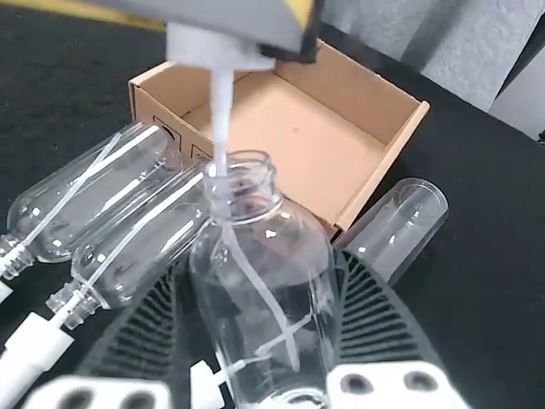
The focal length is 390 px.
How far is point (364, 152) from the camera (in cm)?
31.3
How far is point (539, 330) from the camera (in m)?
0.267
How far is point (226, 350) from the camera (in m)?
0.116
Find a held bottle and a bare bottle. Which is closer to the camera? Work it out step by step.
Held bottle: pixel (261, 256), depth: about 10.0 cm
Bare bottle: pixel (397, 222), depth: about 24.2 cm
Comparison: 10.0 < 24.2
Answer: held bottle
